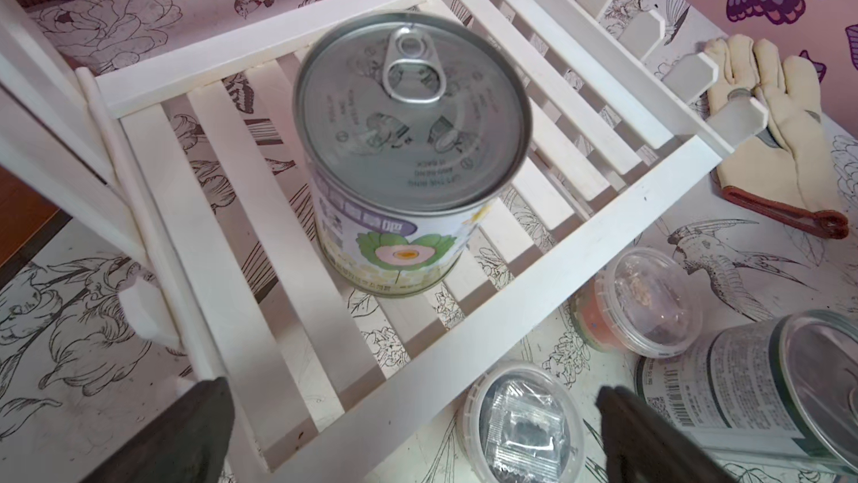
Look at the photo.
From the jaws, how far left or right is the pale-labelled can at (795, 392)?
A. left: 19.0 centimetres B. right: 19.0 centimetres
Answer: B.
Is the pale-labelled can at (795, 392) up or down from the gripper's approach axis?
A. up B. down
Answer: B.
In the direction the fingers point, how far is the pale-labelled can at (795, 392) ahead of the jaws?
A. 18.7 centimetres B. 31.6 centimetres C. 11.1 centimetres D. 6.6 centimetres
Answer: D.
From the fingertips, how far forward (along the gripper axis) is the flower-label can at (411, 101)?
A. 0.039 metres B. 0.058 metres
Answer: B.
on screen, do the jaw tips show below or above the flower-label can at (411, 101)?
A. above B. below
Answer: B.
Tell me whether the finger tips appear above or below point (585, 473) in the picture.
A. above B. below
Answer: A.
